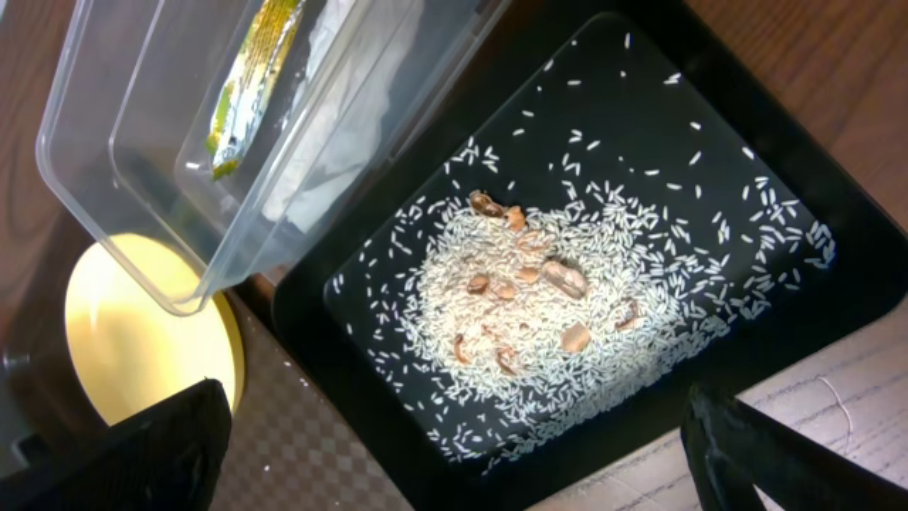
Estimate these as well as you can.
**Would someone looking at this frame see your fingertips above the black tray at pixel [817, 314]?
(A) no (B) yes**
A

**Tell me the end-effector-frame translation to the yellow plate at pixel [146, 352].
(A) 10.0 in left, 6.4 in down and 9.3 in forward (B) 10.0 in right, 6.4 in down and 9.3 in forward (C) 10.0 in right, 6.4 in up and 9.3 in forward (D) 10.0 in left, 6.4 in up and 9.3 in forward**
A

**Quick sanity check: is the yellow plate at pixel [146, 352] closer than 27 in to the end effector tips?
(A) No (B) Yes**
B

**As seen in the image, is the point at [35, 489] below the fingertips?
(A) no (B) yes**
B

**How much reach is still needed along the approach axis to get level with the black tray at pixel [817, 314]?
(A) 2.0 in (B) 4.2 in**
B

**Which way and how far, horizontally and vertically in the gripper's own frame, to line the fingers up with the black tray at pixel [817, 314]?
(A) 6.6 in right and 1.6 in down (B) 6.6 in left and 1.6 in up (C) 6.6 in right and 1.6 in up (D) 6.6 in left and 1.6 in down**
A

